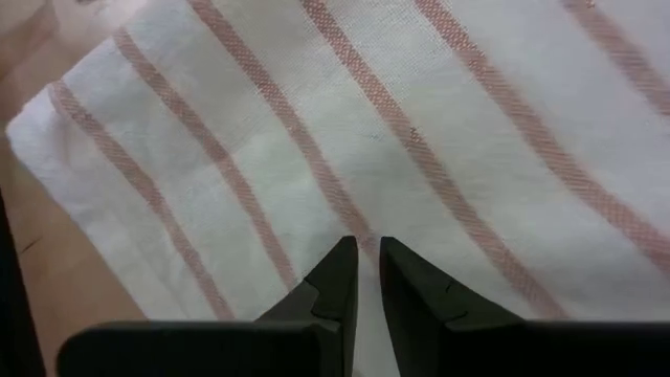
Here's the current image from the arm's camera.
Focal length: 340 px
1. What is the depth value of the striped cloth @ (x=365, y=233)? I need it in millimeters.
It's roughly 123 mm from the lens.
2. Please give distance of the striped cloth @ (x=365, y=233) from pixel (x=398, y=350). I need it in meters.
That's roughly 0.05 m.
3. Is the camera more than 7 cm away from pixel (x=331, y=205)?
Yes
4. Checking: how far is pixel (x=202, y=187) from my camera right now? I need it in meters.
0.14 m.
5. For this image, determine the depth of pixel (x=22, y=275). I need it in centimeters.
Roughly 18 cm from the viewpoint.
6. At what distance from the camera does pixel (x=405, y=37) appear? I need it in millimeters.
Roughly 119 mm.
